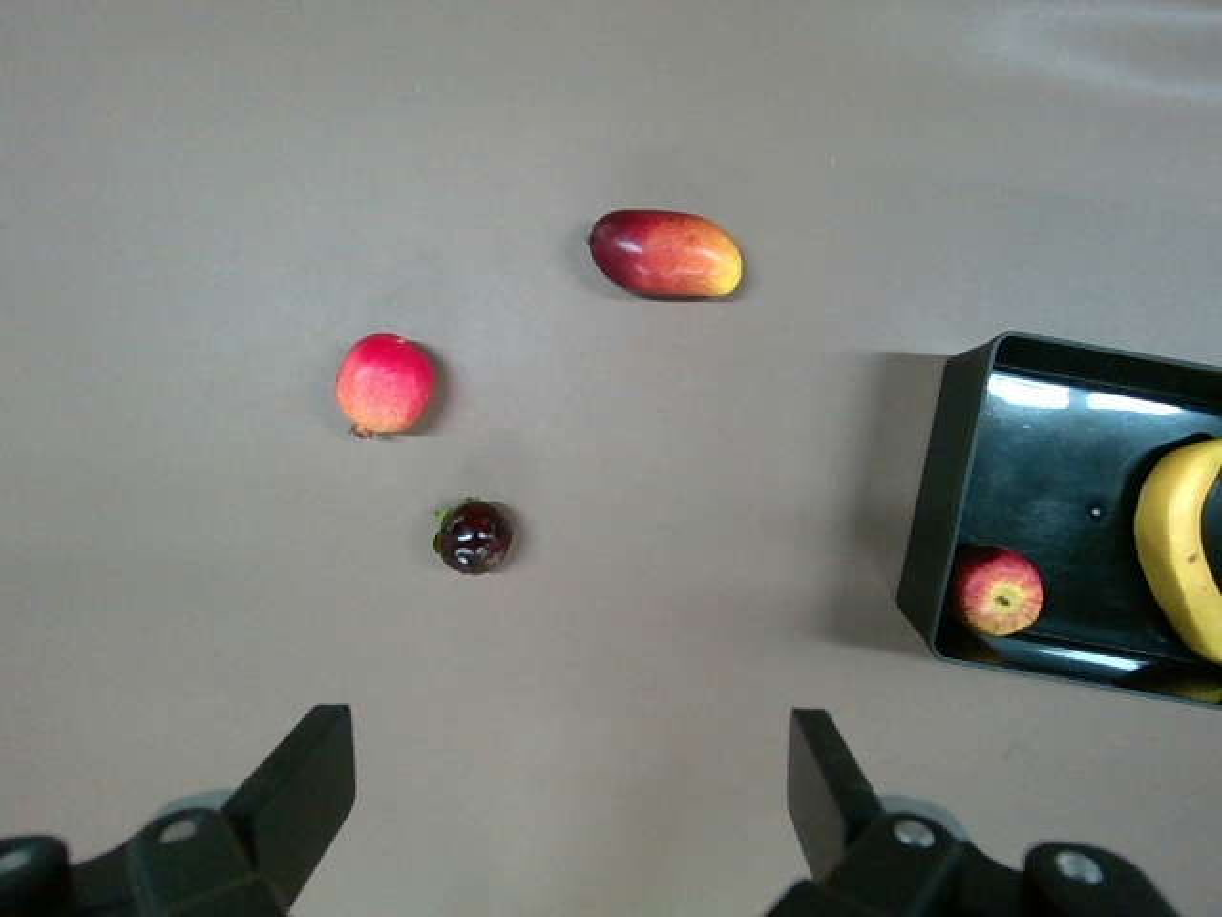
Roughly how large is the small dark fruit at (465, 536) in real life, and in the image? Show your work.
Real size: about 6.1 cm
Opposite edges: (436, 536), (512, 536)
Apparent size = 512 - 436 = 76 px
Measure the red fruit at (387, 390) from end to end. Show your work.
Real size: about 7.6 cm
Opposite edges: (364, 338), (404, 429)
Apparent size = sqrt((404 - 364)^2 + (429 - 338)^2) = 99 px
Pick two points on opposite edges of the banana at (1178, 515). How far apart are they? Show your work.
Real size: about 15.1 cm
Opposite edges: (1178, 447), (1178, 633)
Apparent size = 633 - 447 = 186 px
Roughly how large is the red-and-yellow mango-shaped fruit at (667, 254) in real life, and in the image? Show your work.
Real size: about 11.6 cm
Opposite edges: (590, 254), (739, 254)
Apparent size = 739 - 590 = 149 px
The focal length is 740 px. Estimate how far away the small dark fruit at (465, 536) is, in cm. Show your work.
Depth = focal length * real size / apparent size = 740 * 6.1 / 76 = 59.4 cm
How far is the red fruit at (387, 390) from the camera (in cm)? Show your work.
Depth = focal length * real size / apparent size = 740 * 7.6 / 99 = 56.8 cm
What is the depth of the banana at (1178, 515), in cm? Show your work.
Depth = focal length * real size / apparent size = 740 * 15.1 / 186 = 60.1 cm
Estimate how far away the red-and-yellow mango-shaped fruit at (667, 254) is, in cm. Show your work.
Depth = focal length * real size / apparent size = 740 * 11.6 / 149 = 57.6 cm
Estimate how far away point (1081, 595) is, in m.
0.629
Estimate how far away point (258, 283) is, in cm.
63.0
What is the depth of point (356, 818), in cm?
67.2
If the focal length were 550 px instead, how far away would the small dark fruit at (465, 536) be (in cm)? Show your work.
Depth = focal length * real size / apparent size = 550 * 6.1 / 76 = 44.1 cm
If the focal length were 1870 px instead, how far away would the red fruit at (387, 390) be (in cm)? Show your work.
Depth = focal length * real size / apparent size = 1870 * 7.6 / 99 = 143.6 cm
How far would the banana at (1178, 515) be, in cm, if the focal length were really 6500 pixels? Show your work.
Depth = focal length * real size / apparent size = 6500 * 15.1 / 186 = 527.7 cm
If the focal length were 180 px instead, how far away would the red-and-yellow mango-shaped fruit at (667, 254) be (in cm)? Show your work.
Depth = focal length * real size / apparent size = 180 * 11.6 / 149 = 14.0 cm
